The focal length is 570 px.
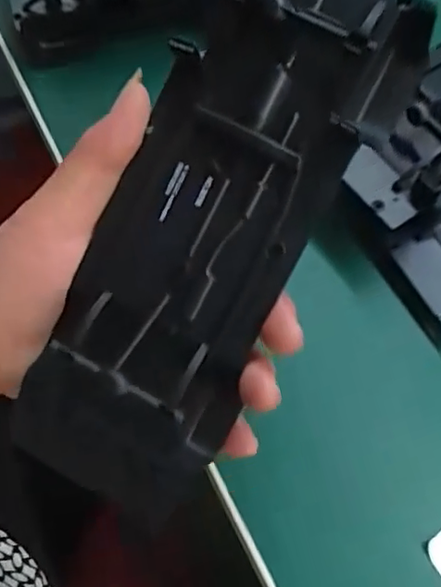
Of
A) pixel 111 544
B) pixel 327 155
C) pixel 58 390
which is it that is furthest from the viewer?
pixel 111 544

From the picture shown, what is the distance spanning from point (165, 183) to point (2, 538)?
0.307 meters

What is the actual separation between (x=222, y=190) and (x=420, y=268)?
0.139 m

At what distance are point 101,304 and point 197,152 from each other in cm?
6.1

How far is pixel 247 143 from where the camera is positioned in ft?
0.648

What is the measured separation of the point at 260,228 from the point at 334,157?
31 mm

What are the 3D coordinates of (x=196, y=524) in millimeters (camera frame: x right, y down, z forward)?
(-27, 259, 611)

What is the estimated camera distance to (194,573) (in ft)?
2.016

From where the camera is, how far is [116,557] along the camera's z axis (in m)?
0.608

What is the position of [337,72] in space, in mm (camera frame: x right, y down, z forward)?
(36, -67, 193)

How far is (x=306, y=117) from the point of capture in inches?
7.69

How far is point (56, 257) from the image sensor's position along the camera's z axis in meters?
0.203

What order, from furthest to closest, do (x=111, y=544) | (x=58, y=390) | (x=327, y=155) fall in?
(x=111, y=544) → (x=58, y=390) → (x=327, y=155)

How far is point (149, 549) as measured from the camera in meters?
0.610

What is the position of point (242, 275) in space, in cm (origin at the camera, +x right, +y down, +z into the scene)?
(0.7, -0.5, 19.4)

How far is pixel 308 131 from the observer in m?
0.195

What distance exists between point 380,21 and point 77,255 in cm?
12.1

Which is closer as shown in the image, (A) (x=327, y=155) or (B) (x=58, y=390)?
(A) (x=327, y=155)

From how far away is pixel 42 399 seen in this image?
0.215 meters

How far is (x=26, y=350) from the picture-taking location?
8.68 inches

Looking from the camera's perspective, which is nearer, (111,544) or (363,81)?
(363,81)
